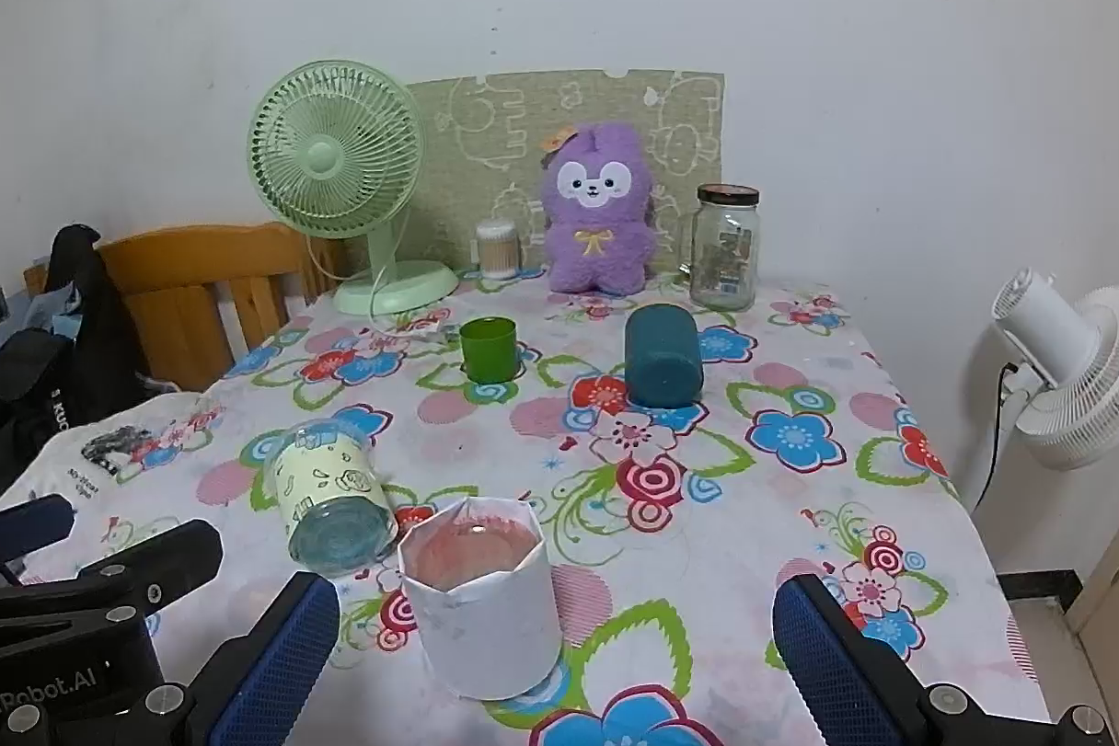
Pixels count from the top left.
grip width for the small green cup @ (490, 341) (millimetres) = 50
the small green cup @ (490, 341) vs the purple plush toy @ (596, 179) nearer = small green cup
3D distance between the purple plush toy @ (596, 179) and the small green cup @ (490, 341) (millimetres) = 293
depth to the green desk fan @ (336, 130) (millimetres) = 523
